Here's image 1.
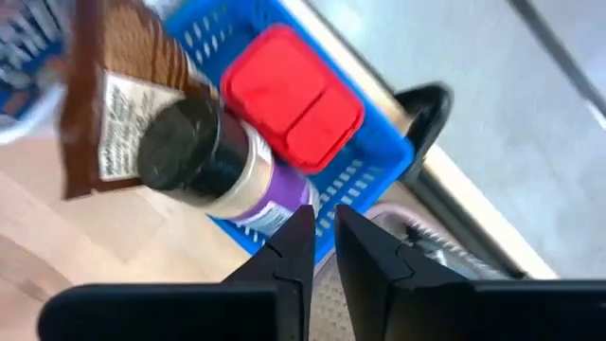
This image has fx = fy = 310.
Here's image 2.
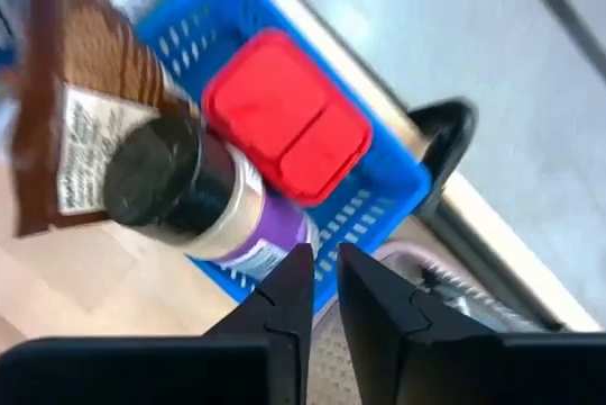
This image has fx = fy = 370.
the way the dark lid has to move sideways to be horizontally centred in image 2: right.
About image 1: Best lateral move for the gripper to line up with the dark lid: left.
